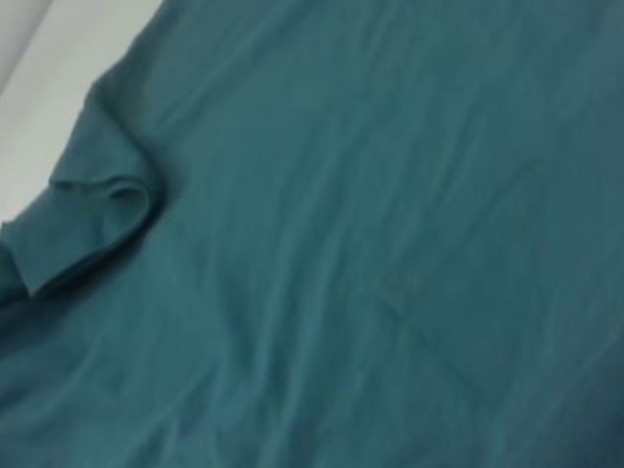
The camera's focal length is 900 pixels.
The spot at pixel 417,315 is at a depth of 32.8cm.
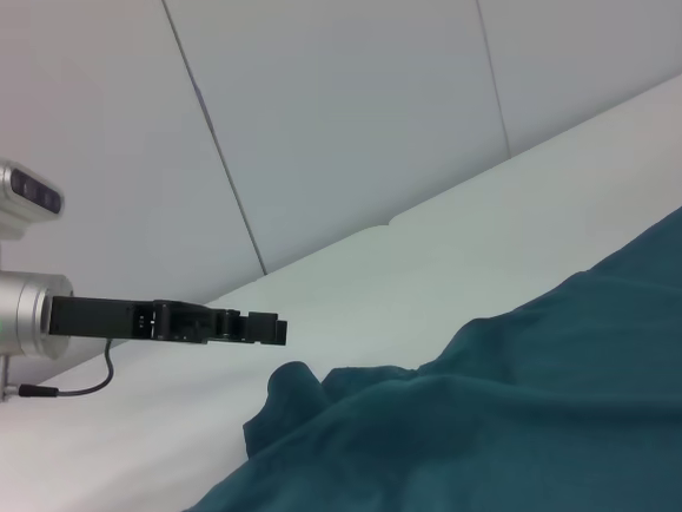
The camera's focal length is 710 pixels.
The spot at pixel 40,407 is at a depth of 71.4cm.
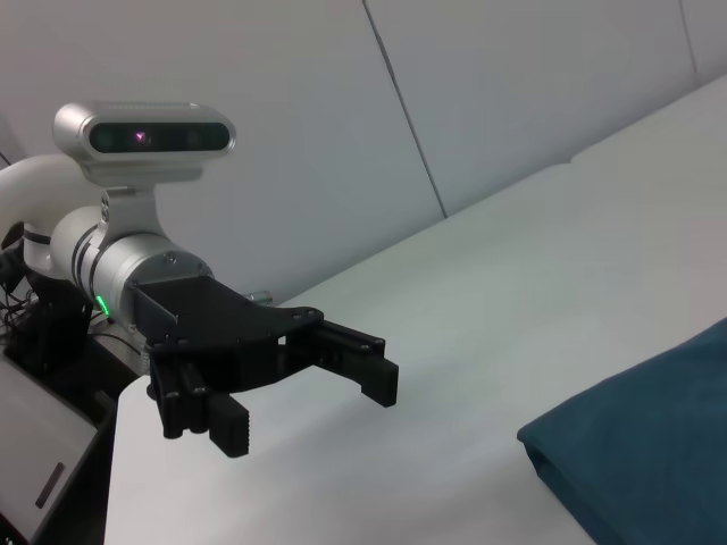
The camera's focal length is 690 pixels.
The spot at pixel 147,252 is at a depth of 39.1cm.
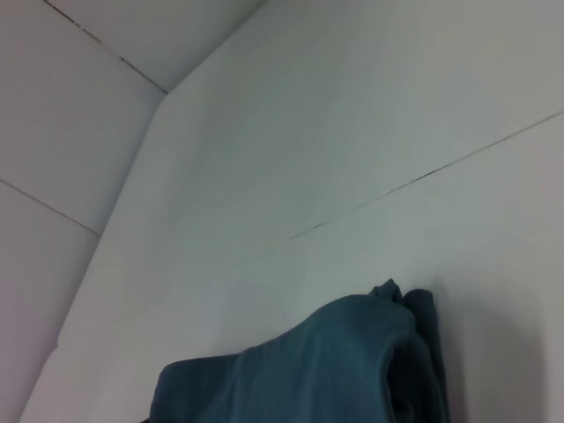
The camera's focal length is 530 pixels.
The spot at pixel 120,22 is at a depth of 107.0cm.
